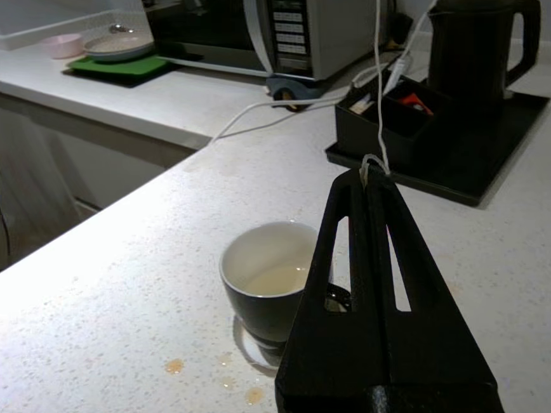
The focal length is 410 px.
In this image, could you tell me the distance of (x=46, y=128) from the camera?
1.30 meters

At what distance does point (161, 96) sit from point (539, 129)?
781 millimetres

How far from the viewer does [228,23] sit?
0.91m

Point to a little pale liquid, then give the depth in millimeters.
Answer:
[276,279], 410 millimeters

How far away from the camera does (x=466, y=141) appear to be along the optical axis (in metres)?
0.61

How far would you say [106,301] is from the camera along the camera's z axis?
0.48m

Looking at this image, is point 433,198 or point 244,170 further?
point 244,170

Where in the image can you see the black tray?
(492,162)

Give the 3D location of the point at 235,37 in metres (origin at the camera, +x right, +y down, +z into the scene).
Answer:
(-0.084, -0.373, 0.915)

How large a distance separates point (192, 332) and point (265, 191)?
24.1cm

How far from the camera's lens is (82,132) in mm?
1161

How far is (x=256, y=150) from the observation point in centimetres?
70.4

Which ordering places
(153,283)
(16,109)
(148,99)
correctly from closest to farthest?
(153,283)
(148,99)
(16,109)

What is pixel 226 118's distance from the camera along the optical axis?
82.9 centimetres

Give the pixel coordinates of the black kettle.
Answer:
[473,42]

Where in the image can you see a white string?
[365,165]

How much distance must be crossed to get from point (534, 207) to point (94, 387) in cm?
51.7

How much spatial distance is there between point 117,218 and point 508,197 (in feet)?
1.74

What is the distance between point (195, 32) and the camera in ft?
3.25

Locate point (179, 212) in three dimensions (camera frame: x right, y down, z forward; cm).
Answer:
(-12.9, 0.7, 59.4)

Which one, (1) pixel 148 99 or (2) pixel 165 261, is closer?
(2) pixel 165 261
